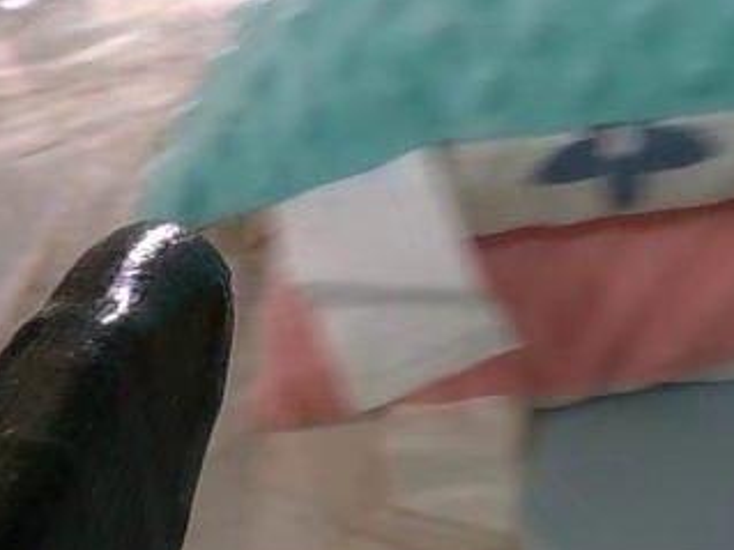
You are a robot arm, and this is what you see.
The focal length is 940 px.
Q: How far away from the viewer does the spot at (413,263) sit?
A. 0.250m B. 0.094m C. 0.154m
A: A
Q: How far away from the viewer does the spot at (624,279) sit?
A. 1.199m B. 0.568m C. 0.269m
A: C
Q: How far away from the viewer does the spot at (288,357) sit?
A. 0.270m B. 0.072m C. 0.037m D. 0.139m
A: A
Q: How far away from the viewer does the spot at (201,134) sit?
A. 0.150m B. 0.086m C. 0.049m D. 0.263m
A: D
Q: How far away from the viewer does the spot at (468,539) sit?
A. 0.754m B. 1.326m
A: A
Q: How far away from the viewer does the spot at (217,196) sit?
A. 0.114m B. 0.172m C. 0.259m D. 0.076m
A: C
